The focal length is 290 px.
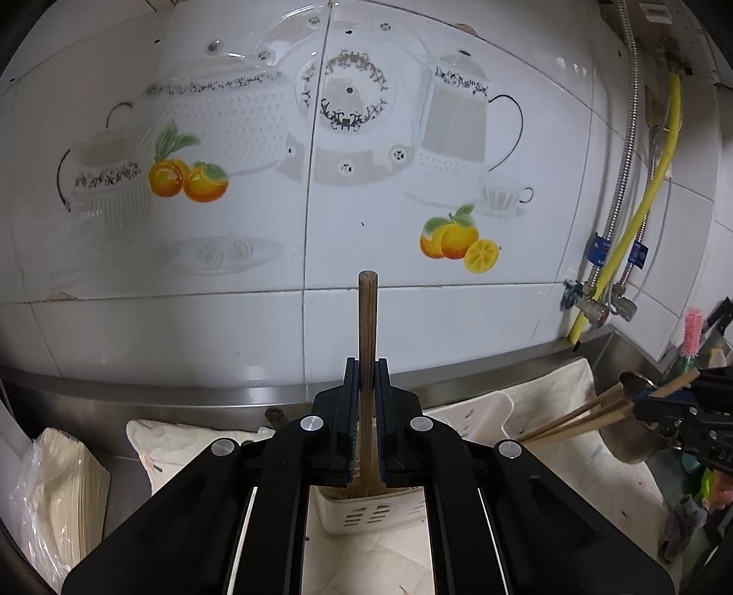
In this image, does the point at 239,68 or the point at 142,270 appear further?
the point at 142,270

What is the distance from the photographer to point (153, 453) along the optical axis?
21.8 cm

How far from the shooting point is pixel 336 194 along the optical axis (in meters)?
0.208

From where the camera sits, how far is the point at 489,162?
22.7 cm

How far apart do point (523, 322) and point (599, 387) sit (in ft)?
1.208

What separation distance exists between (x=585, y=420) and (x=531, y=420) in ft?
0.812

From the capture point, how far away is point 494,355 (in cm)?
36.5

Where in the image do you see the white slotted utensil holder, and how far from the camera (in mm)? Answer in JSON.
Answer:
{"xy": [364, 511], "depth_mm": 177}

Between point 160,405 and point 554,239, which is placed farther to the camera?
point 554,239

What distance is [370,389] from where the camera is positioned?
0.120 metres

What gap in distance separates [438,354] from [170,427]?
0.306 m

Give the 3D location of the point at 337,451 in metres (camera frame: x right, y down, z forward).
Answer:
(-0.008, 0.043, 0.071)

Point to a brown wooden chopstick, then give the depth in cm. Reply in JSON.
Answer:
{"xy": [368, 315], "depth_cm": 11.0}

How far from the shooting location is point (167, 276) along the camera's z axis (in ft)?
0.638

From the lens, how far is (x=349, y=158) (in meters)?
0.196

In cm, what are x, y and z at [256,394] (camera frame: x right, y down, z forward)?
(-11.0, 9.8, 26.2)

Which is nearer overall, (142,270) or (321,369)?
(142,270)

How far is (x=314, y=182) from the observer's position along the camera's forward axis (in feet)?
0.648

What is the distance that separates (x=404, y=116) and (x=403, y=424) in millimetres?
209
